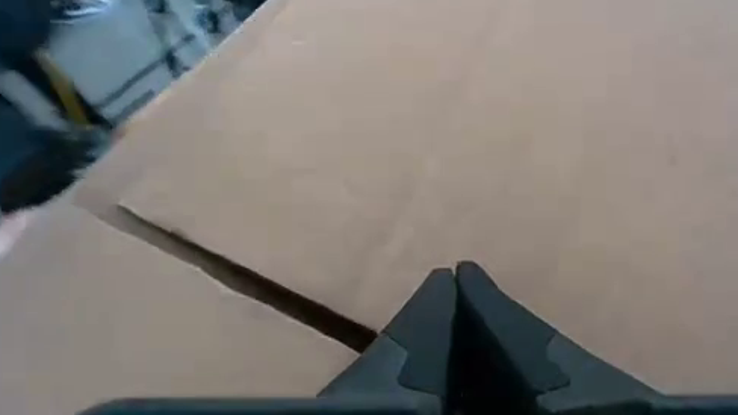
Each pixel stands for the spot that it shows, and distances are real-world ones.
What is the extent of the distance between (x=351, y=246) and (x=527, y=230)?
0.044 metres

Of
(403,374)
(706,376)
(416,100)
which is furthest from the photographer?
(416,100)

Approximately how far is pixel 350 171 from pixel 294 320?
0.044 m

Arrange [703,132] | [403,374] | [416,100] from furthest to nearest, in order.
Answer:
[416,100] → [703,132] → [403,374]

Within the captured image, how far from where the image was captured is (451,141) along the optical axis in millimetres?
137

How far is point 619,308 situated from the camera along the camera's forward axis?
3.86 inches

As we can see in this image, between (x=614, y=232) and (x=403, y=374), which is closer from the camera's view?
(x=403, y=374)

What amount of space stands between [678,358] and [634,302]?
0.013 m

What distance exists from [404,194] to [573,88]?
0.057 m

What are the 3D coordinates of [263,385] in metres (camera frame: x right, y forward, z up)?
(-0.024, 0.117, -0.042)

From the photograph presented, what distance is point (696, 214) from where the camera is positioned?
0.103 metres

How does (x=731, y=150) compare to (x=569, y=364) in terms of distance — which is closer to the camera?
(x=569, y=364)

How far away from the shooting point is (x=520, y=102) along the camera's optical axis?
0.139 meters

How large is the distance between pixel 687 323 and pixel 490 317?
0.046 metres

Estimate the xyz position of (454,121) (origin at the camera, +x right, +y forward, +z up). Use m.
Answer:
(0.025, 0.141, 0.025)

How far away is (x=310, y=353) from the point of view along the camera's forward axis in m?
0.118

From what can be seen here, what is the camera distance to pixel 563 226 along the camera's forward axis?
0.368 feet

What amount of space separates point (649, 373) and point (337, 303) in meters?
0.070

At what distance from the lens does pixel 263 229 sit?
0.141 meters

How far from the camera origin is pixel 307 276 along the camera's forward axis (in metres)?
0.129

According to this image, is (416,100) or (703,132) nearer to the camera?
(703,132)

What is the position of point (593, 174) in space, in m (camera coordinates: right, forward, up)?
(0.056, 0.117, 0.008)

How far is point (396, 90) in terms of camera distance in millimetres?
154
